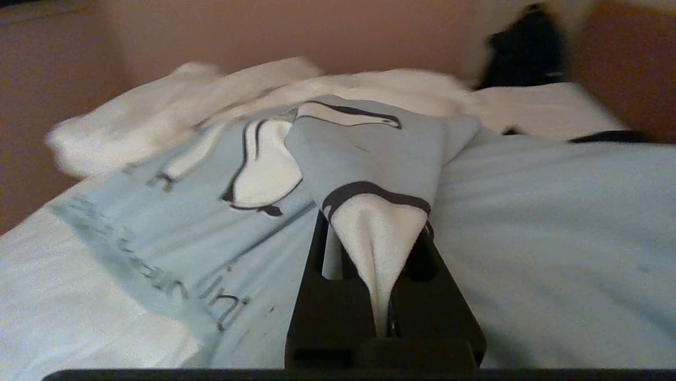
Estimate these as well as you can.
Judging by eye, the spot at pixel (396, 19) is 2.0 meters from the camera.
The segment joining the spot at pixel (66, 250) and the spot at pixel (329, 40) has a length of 1.7 meters.
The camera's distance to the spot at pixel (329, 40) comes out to 2.1 meters.
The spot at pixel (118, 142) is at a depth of 1.2 meters.
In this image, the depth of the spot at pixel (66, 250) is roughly 1.0 meters.
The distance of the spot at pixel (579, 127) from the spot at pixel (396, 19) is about 1.2 meters.
